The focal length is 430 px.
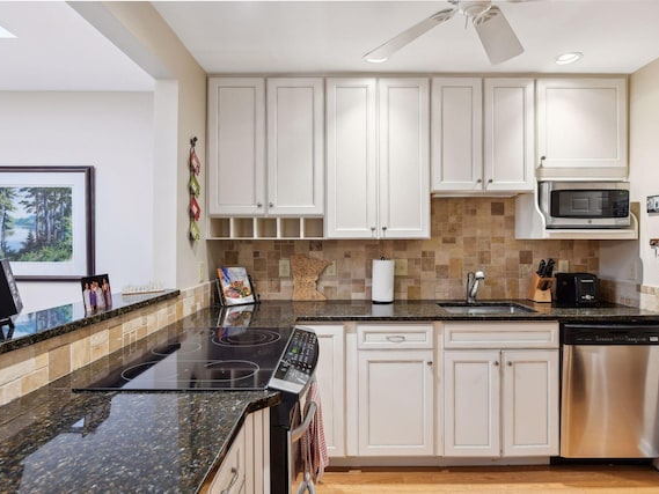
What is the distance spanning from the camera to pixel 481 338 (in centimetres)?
233

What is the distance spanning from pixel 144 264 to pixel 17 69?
1.44 meters

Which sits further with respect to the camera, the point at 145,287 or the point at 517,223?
the point at 517,223

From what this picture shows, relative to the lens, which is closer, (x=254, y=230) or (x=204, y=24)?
(x=204, y=24)

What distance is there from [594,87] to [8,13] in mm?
3201

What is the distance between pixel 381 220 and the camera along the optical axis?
2.62 metres

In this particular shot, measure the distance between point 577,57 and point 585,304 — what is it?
1.45 meters

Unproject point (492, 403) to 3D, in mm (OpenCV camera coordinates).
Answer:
(901, 862, 2332)

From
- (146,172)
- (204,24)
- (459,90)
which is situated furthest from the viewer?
(146,172)

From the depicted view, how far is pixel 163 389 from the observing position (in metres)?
1.19

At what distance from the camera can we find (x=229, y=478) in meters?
0.96

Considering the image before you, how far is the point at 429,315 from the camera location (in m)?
2.36

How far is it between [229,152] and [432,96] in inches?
50.8

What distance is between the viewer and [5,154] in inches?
123

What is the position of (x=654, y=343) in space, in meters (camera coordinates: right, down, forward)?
(1.75, 0.52, 2.24)

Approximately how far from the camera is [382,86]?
2.61 metres

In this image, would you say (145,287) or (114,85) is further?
(114,85)

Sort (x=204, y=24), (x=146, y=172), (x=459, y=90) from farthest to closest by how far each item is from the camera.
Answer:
(x=146, y=172), (x=459, y=90), (x=204, y=24)

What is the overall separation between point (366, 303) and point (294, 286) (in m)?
0.52

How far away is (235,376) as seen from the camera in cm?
130

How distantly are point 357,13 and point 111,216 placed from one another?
220 centimetres

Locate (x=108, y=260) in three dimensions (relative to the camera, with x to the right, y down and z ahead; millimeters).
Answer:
(-1573, 99, 3098)

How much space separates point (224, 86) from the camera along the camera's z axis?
265 centimetres
